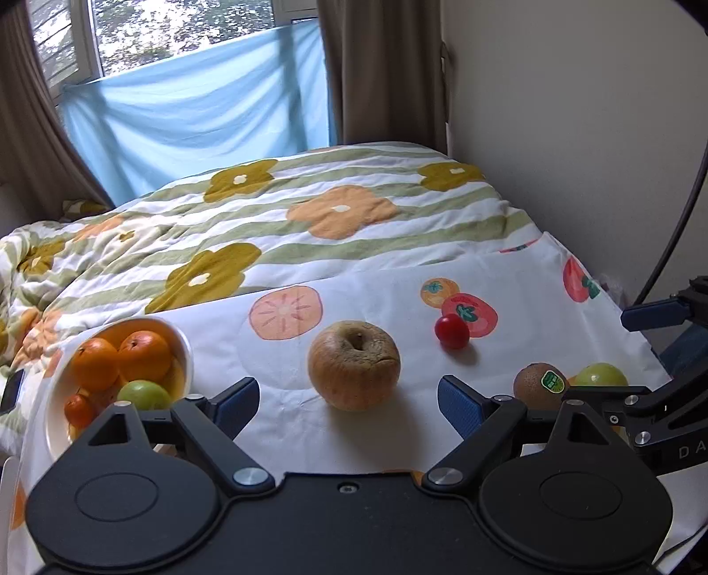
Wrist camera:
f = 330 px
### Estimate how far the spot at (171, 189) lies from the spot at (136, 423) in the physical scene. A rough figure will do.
1290 millimetres

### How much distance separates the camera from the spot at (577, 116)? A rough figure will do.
613 millimetres

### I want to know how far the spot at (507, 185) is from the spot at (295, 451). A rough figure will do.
1149 millimetres

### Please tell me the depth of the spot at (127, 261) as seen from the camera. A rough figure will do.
810 millimetres

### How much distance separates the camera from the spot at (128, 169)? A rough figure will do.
1257 millimetres

